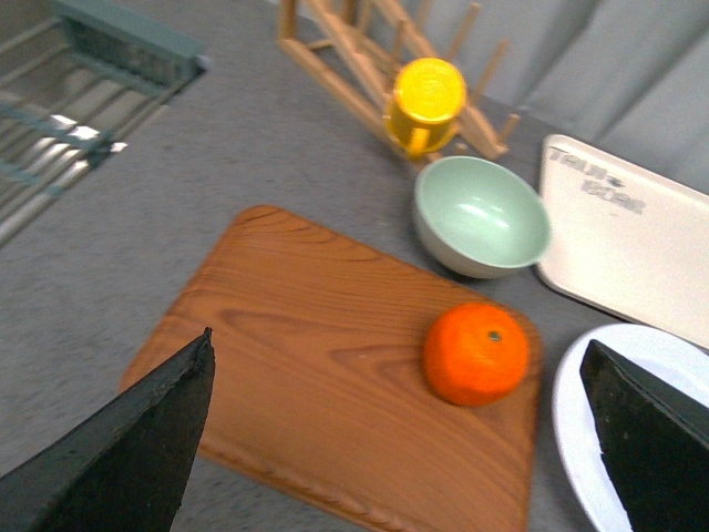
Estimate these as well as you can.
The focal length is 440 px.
Say whether the orange at x=475, y=353 is located less than 20 cm from the camera that shot this. Return a boolean. False
Please report the distance between the lens and the point at x=223, y=24. I need it in cm. Reply in plain English. Roughly 60.8 cm from the viewpoint.
Is the separation between the point at x=367, y=387 and the camera under 50 cm? Return a boolean. True
Let me know the depth of the point at x=635, y=135. I need it in cm. Reply in plain English. Approximately 60.9 cm.
I'd like the distance from the camera to the point at x=130, y=191. I need it in cm. Reply in plain English. 40.8 cm or so.
